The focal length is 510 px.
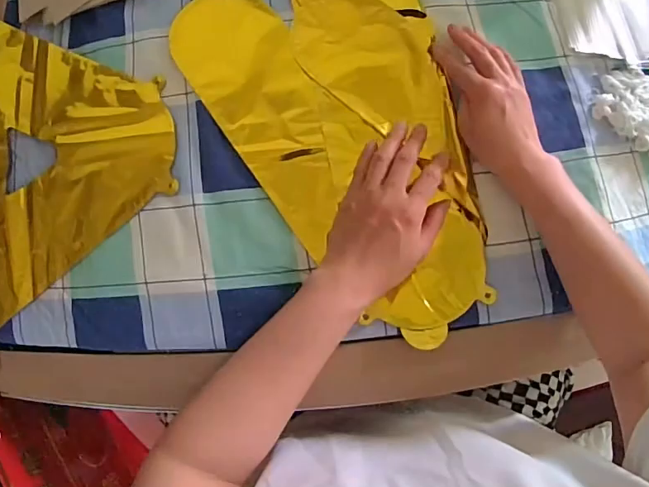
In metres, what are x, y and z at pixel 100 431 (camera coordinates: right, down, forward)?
(-0.334, 0.293, 0.680)

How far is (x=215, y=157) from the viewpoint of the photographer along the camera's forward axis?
45.1cm

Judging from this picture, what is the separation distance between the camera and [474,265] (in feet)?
1.444

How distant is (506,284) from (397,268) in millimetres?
112

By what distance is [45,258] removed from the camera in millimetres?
446

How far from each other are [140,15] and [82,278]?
27.3 centimetres

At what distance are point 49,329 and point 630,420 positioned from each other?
0.510m

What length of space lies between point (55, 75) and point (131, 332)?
0.278m

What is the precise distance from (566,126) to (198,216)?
362 millimetres

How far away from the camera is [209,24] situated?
1.510ft

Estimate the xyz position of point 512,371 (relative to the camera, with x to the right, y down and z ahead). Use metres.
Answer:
(0.175, 0.123, 0.445)

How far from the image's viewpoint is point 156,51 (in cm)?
46.1

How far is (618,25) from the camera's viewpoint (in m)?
0.457

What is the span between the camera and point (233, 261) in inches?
17.41

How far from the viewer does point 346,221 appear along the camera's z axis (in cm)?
42.3

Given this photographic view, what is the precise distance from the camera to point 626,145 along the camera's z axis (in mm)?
453

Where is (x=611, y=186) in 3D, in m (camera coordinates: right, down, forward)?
(0.286, -0.050, 0.446)
